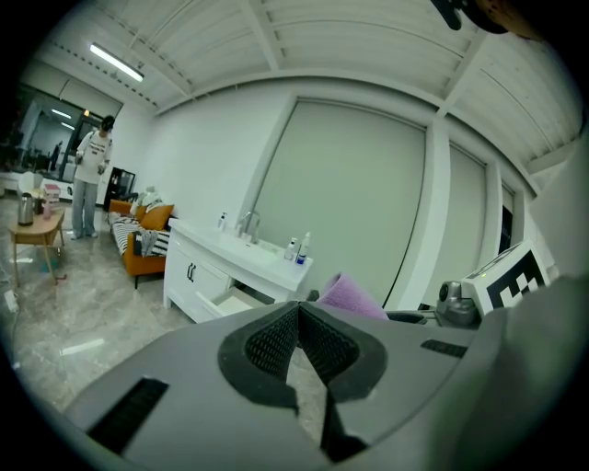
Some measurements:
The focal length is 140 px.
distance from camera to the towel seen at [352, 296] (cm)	11.6
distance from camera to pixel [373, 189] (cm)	114.7
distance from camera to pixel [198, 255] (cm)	75.5
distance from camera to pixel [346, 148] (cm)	120.4
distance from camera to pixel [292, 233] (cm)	129.4
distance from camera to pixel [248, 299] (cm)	70.5
